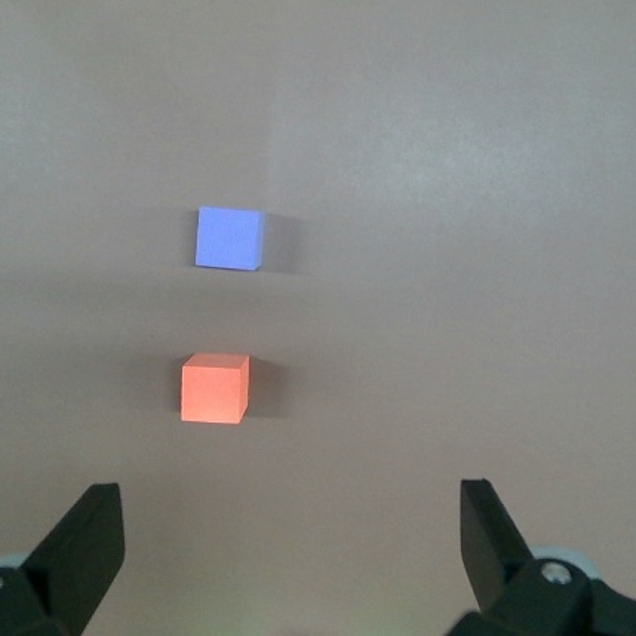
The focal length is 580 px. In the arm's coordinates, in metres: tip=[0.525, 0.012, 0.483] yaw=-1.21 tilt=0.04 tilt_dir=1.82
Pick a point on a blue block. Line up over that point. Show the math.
Blue block: pixel (229, 232)
Going straight down, the gripper lands at: (333, 287)
Error right in the image ≈ -0.103 m
Error up in the image ≈ 0.065 m
Image right, in the arm's axes = (cos(yaw), sin(yaw)) = (cos(-1.21), sin(-1.21)) = (0.353, -0.936)
Image up, in the arm's axes = (-sin(yaw), cos(yaw)) = (0.936, 0.353)
Move = error right · image right + error up · image up = -0.103 · (0.353, -0.936) + 0.065 · (0.936, 0.353) = (0.024, 0.119) m
Goal = tip + move = (0.525, 0.012) + (0.024, 0.119) = (0.549, 0.131) m
Distance to move = √(0.024² + 0.119²) = 0.121 m
Lined up before moving (within 0.02 m)? 0.121 ≥ 0.02, so no
